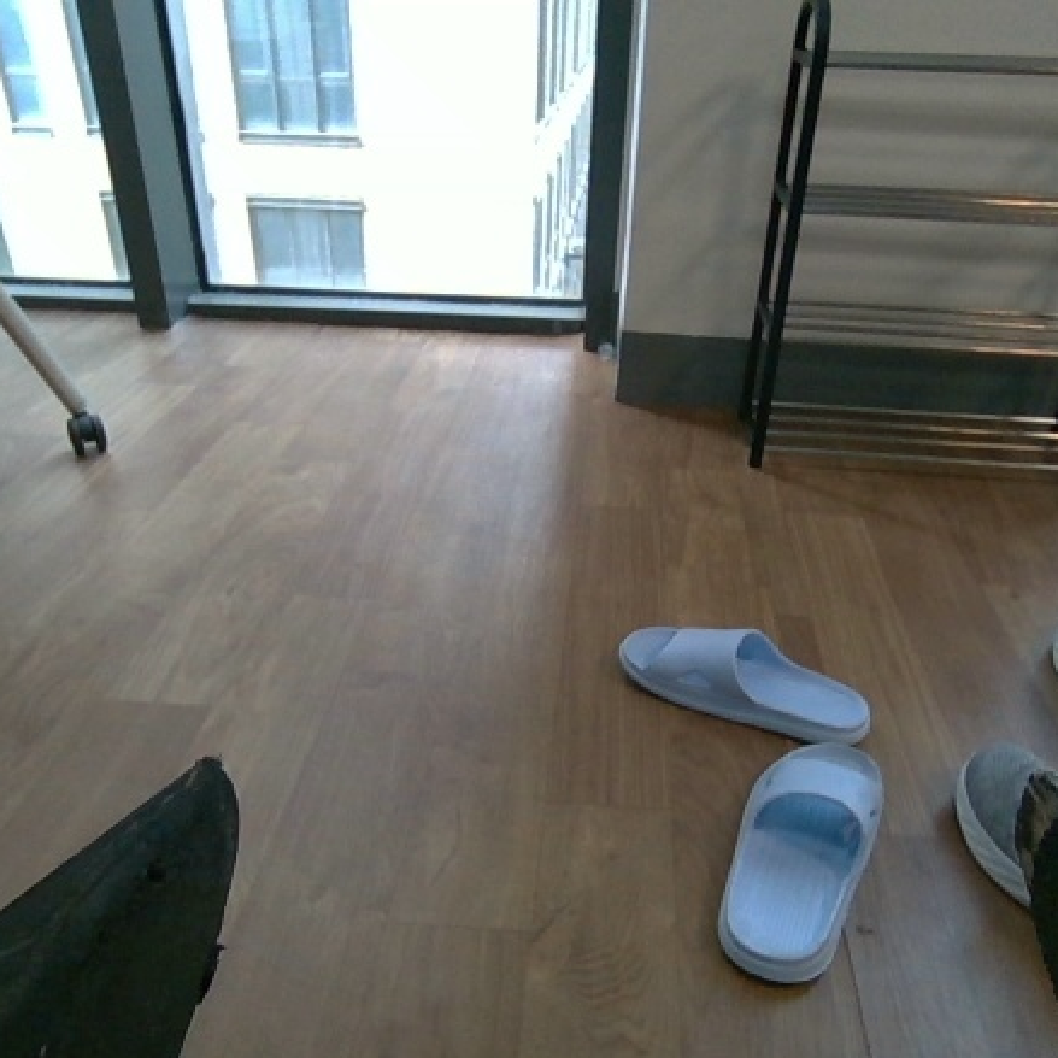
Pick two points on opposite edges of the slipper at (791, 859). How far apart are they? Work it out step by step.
Real size ≈ 8.8 cm
Edge pixels: (738, 846), (859, 876)
Apparent size = √((859 − 738)² + (876 − 846)²) = 125 px
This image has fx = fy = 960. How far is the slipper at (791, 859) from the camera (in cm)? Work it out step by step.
Depth = focal length × real size ÷ apparent size = 960 × 8.8 ÷ 125 = 67.6 cm
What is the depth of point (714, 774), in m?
0.812
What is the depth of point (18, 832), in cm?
76.0
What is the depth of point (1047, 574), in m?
1.066
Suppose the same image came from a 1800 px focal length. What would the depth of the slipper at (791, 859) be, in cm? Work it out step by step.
Depth = focal length × real size ÷ apparent size = 1800 × 8.8 ÷ 125 = 126.7 cm
